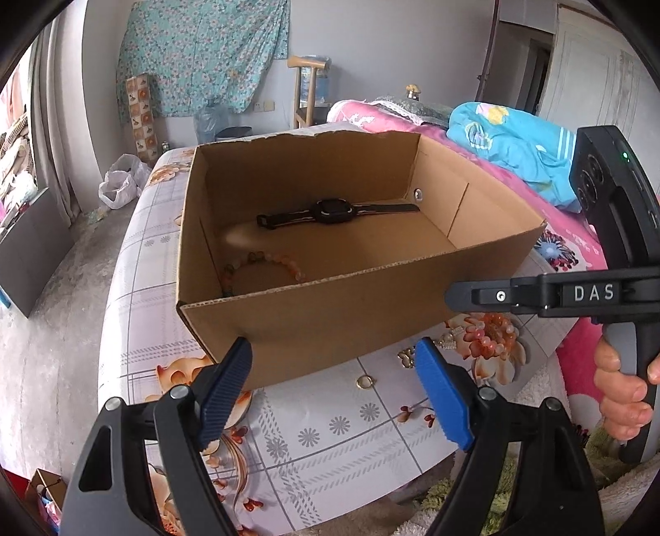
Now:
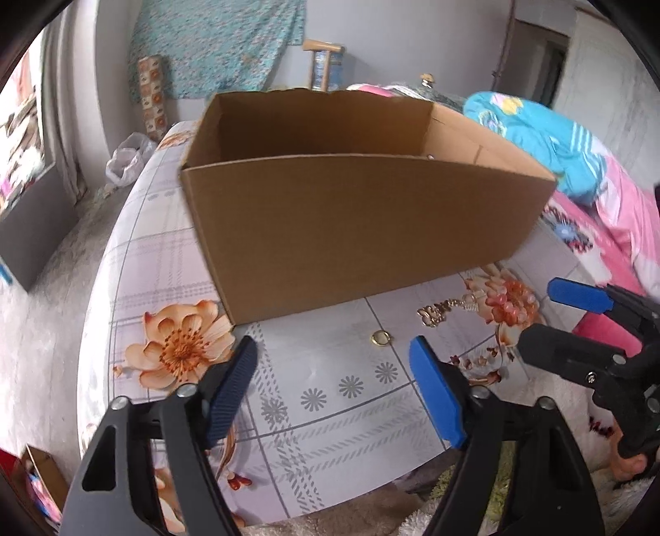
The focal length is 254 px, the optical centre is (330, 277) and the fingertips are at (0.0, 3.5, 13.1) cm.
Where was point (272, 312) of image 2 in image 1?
[273, 380]
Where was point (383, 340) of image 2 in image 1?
[367, 384]
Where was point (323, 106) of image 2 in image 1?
[307, 149]
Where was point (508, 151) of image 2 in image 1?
[495, 190]
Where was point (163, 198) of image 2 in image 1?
[159, 244]
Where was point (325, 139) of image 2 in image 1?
[312, 181]
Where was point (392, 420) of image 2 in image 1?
[375, 451]
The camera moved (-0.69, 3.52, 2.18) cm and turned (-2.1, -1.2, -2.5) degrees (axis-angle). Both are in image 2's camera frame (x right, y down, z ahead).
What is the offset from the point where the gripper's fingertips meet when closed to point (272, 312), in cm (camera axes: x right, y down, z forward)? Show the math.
Match in image 1: (273, 380)
Lens distortion: too large to triangulate
Estimated depth ≈ 15.9 cm
Right of the camera = (x − centre x) × depth / focal length = (272 − 330) × 15.9 / 254 = -3.6 cm
Down from the camera = (y − centre y) × depth / focal length = (312 − 277) × 15.9 / 254 = 2.2 cm
Offset = (right, down, depth) − fingertips = (-3.6, 2.2, 15.9) − (0.0, 3.5, 13.1) = (-3.6, -1.3, 2.8) cm
Between the fingers? no
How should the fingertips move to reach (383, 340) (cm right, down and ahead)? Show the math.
Match in image 1: (367, 384)
Lens distortion: too large to triangulate
Estimated depth ≈ 16.3 cm
Right of the camera ≈ 3.6 cm
Down from the camera ≈ 4.2 cm
Offset = (right, down, depth) − fingertips = (3.6, 4.2, 16.3) − (0.0, 3.5, 13.1) = (3.6, 0.7, 3.2) cm
Between the fingers? no
